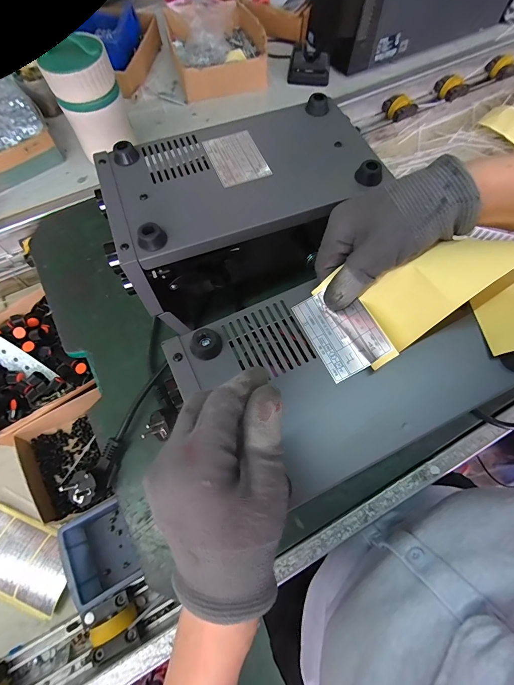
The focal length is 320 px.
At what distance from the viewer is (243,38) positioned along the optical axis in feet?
2.368

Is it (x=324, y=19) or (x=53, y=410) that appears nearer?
(x=53, y=410)

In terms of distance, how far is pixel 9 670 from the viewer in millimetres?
352

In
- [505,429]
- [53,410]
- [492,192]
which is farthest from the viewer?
[53,410]

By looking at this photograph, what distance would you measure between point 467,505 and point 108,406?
0.389 metres

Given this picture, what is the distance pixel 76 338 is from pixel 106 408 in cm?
11.6

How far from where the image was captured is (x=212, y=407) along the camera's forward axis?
173mm

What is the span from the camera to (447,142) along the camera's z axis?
0.732 metres

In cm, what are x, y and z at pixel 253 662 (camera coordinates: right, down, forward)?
(-0.5, 43.8, 44.2)

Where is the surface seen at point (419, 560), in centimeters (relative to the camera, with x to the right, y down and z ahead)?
(11.6, 15.6, 23.1)

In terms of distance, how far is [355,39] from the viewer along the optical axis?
0.636 metres

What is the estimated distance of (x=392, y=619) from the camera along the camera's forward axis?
0.212 m

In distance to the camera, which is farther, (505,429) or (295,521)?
(505,429)

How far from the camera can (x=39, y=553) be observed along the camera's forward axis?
409mm

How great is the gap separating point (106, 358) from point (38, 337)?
0.534ft

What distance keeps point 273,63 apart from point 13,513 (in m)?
0.966

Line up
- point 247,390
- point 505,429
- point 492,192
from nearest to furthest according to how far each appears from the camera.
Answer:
point 247,390
point 492,192
point 505,429

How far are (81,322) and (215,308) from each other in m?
0.191

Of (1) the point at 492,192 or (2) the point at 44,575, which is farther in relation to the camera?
(2) the point at 44,575

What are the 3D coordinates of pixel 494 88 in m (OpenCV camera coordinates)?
(0.601, -0.642, 0.820)

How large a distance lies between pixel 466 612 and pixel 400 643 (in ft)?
0.149

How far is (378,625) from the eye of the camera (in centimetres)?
21.3

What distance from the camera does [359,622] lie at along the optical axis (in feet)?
0.732
